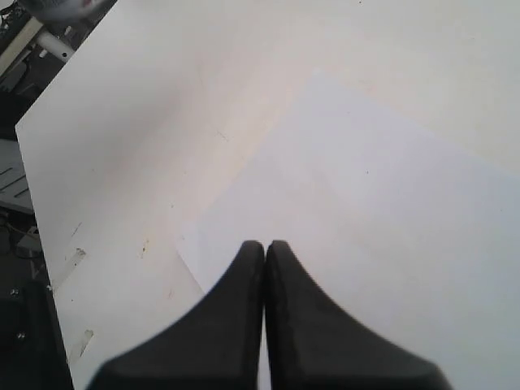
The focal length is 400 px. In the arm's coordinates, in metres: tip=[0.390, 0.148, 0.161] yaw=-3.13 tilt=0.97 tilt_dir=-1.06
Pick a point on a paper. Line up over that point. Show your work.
Paper: at (401, 223)
Going straight down, the gripper lands at: (423, 340)
Offset right in the image ≈ -0.003 m
Offset up in the image ≈ 0.082 m
Image right, in the arm's axes = (cos(yaw), sin(yaw)) = (cos(-3.13), sin(-3.13)) = (-1.000, -0.012)
Image up, in the arm's axes = (-sin(yaw), cos(yaw)) = (0.012, -1.000)
Move = offset right × image right + offset up × image up = -0.003 × (-1.000, -0.012) + 0.082 × (0.012, -1.000) = (0.004, -0.082) m
New position = tip + move = (0.390, 0.148) + (0.004, -0.082) = (0.394, 0.066) m
Length of the move = √(0.004² + (-0.082)²) = 0.082 m
Lined up before moving (within 0.02 m)? 0.082 ≥ 0.02, so no
